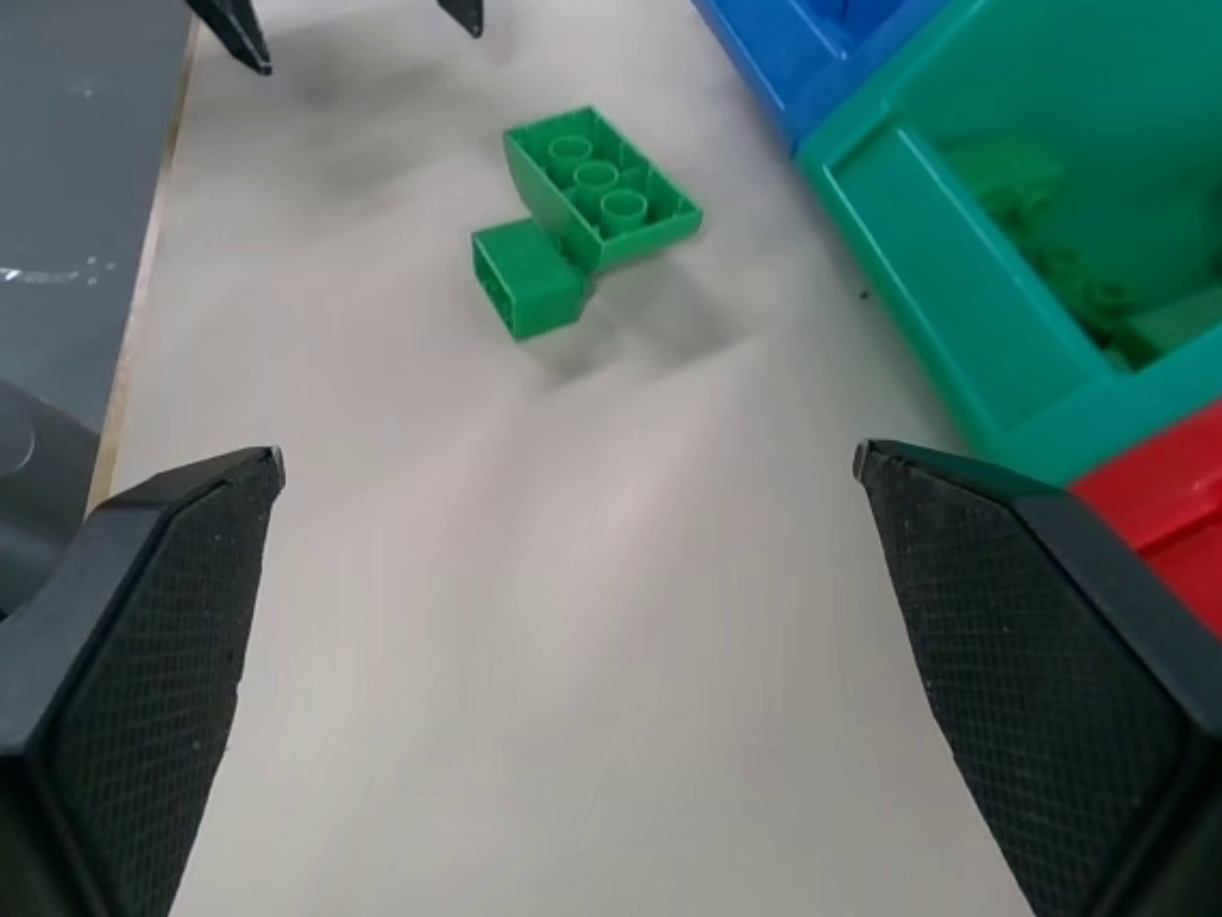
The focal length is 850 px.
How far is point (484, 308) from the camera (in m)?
0.250
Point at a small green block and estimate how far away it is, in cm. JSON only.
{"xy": [533, 286], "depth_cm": 22.3}
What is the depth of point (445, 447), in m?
0.218
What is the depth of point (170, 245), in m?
0.266
